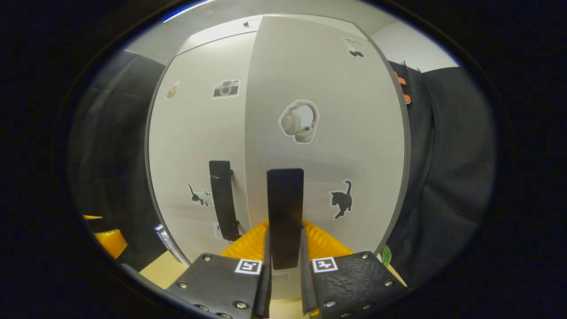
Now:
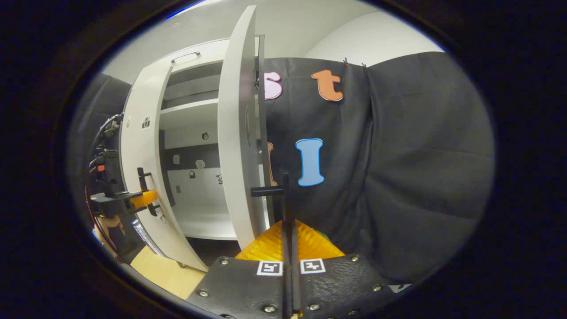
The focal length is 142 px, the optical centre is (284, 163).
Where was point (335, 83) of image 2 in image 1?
[402, 85]
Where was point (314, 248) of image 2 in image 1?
on the gripper
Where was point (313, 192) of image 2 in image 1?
hidden
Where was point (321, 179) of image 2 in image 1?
hidden
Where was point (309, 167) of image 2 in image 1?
hidden
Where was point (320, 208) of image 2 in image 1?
hidden
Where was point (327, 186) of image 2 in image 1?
hidden
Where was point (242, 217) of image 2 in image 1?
moved
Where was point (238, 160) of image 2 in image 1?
moved
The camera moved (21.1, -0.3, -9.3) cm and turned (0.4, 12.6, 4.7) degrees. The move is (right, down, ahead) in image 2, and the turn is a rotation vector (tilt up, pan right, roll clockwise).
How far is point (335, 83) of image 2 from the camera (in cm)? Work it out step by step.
Same point in image 1: (402, 85)
Lens distortion: too large to triangulate
Depth ≈ 71.8 cm
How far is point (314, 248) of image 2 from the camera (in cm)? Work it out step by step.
Same point in image 1: it moves with the camera, so can't triangulate
Depth ≈ 8.4 cm
